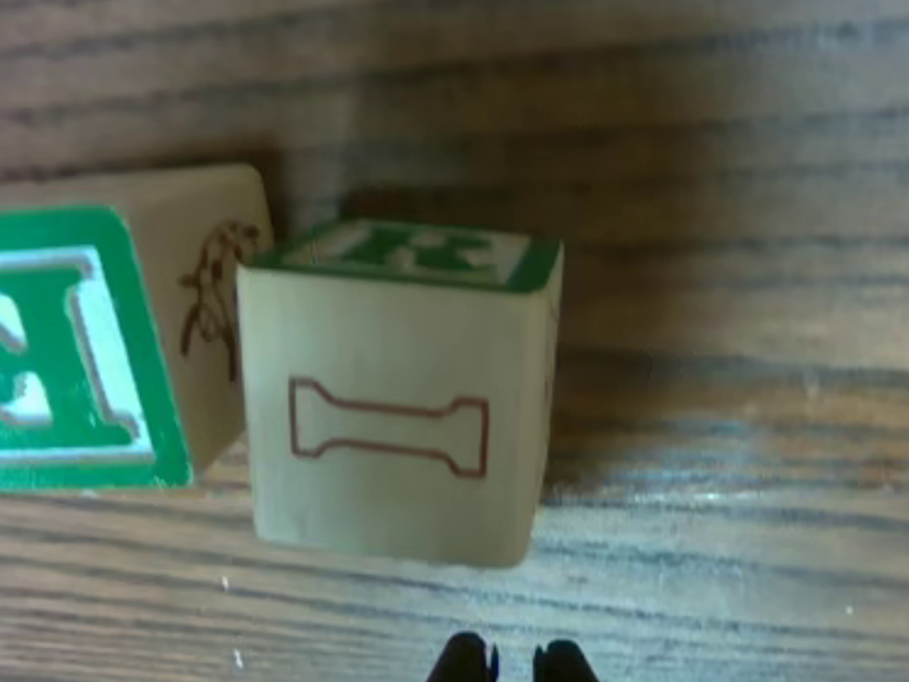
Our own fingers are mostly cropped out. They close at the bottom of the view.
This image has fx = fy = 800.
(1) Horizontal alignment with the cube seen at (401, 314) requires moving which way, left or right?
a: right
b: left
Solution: b
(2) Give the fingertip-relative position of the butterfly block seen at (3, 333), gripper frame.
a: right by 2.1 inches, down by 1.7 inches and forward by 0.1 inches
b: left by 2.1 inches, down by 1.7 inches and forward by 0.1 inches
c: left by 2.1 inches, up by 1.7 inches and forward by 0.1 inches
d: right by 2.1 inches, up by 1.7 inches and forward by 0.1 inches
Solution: c
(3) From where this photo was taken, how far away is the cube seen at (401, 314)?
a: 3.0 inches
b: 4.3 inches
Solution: a
